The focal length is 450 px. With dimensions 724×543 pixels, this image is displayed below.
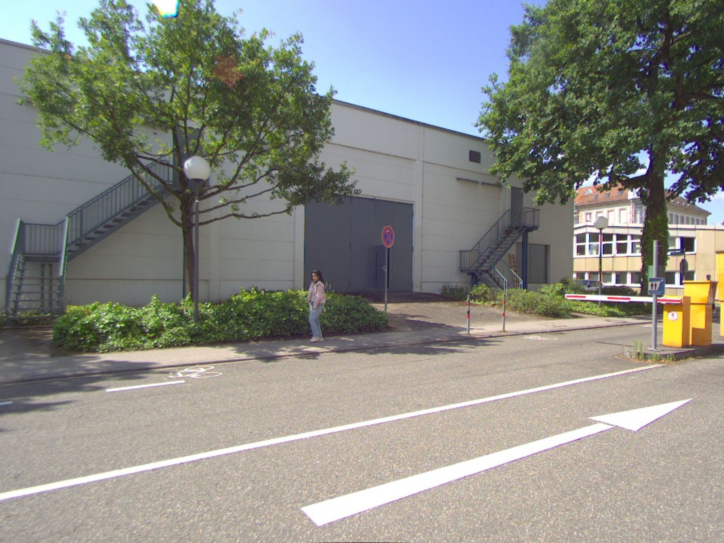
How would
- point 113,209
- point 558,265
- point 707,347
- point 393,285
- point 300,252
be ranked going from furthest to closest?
point 558,265 > point 393,285 > point 300,252 > point 113,209 > point 707,347

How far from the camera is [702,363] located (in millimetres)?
7626

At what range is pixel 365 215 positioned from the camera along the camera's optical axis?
66.8 feet

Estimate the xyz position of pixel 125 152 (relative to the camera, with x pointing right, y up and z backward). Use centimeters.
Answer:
(-501, 242, -948)

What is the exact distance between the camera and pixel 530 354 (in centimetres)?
861

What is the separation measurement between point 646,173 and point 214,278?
19064 mm

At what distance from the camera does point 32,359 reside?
7387mm

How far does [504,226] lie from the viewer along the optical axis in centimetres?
2444

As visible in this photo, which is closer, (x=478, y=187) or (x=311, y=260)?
(x=311, y=260)

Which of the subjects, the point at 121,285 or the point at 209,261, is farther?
the point at 209,261

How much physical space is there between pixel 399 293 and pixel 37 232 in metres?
12.7

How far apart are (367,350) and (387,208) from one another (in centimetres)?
1265

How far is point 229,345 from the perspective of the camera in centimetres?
914

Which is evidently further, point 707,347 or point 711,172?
point 711,172

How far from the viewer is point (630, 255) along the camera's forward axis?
3755 centimetres

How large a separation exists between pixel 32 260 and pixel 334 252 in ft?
34.7

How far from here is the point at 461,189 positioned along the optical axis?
77.0ft

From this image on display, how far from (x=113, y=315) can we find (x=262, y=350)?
322 cm

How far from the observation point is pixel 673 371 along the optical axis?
6.86m

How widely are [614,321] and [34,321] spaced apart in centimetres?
1736

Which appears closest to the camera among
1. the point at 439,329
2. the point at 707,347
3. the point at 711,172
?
the point at 707,347

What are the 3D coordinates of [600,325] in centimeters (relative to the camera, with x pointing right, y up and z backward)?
(760, -166, -1411)

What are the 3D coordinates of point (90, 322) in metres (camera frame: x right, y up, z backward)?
(-5.49, -0.99, -9.04)
